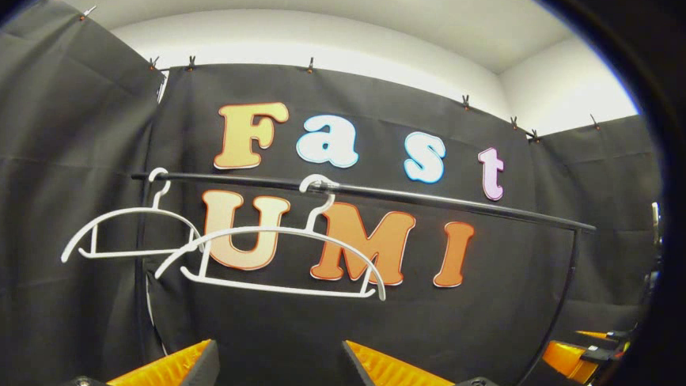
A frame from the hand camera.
**Question:** How far does the camera sit from the black clothes rail at [379, 193]? Measure in centimeters. Not visible? Then just say "N/A".
**Answer:** 37.4

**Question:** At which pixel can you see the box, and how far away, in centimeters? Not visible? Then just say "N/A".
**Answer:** N/A

